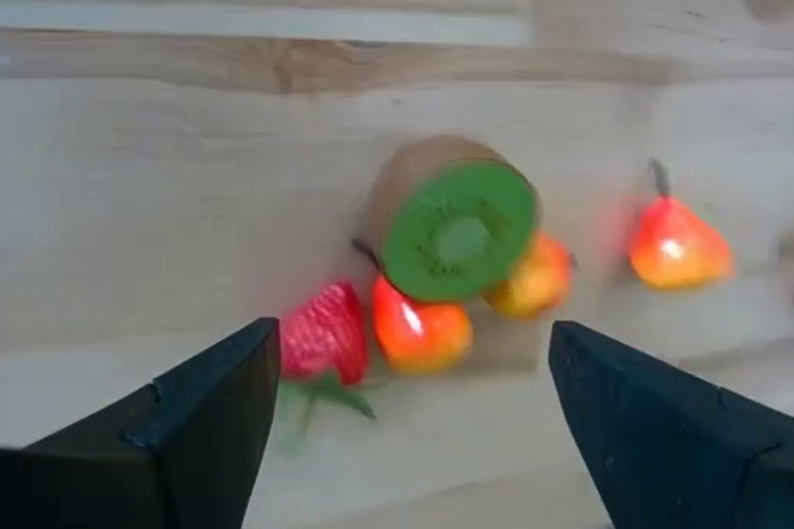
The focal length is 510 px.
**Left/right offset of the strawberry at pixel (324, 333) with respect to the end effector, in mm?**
Probably 23 millimeters left.

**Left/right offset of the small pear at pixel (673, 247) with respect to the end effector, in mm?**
Probably 104 millimeters right.

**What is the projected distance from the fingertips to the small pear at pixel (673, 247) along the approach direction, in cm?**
Approximately 8.2 centimeters.

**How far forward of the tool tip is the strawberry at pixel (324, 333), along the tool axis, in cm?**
I'd say 3.8 centimeters.

